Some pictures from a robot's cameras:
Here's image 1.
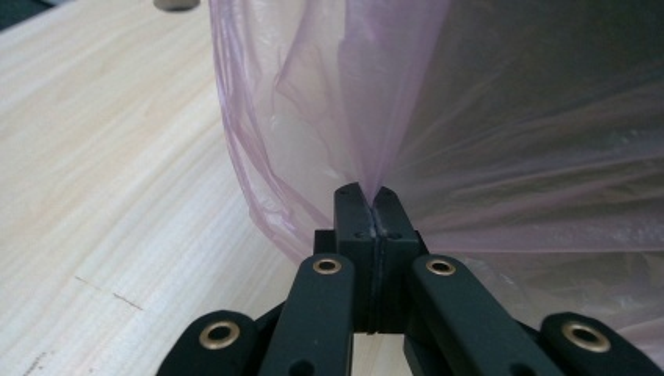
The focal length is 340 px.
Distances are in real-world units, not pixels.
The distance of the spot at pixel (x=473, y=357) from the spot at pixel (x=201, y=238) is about 19.5 cm.
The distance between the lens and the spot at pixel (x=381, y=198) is 11.0 cm.
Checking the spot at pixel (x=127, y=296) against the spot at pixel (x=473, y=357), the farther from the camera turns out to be the spot at pixel (x=127, y=296).
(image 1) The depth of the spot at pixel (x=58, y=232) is 20.6 cm.
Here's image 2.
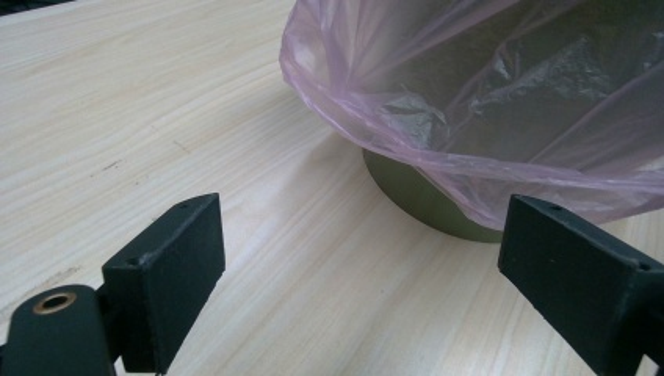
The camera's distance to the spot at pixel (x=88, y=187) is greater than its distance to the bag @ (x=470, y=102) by 7.7 cm.
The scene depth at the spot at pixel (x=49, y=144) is 23.5 cm.
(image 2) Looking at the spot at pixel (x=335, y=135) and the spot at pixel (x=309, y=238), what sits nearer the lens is the spot at pixel (x=309, y=238).
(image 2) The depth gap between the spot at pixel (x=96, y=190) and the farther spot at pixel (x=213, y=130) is 4.9 cm.
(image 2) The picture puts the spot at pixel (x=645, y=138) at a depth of 12.1 cm.
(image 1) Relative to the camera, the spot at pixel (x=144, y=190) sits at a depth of 23.1 cm.
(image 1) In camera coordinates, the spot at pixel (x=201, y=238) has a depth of 21.4 cm.
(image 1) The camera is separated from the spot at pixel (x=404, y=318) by 8.0 cm.
